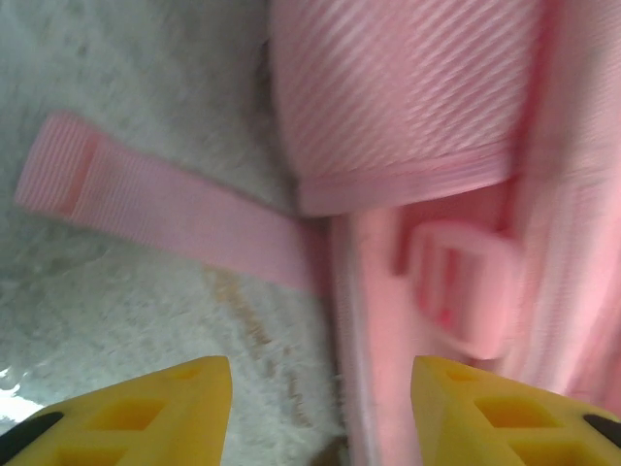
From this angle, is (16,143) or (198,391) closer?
(198,391)

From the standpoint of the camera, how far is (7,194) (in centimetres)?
9.7

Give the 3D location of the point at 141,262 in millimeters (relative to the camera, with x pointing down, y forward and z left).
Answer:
(9, 119, 55)

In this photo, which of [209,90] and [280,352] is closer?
[209,90]

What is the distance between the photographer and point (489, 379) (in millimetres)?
76

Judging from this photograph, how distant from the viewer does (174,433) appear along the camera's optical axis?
0.060 m

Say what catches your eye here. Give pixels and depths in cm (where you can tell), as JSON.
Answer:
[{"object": "buckle", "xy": [460, 286]}, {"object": "loose pink strap", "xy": [176, 209], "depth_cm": 12.3}]

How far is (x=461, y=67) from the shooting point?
9.2 centimetres

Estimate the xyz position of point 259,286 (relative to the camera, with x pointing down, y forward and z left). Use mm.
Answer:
(21, 148, 22)

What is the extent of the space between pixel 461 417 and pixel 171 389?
0.173 feet

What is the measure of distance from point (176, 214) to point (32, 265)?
4.1 cm

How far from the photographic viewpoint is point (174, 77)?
116 mm

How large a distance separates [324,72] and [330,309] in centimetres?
10.9

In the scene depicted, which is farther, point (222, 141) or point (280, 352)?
point (280, 352)

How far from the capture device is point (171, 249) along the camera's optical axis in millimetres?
125

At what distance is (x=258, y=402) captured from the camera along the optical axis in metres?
0.157

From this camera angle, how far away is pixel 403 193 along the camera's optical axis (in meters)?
0.102

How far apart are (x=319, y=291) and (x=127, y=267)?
0.260 feet
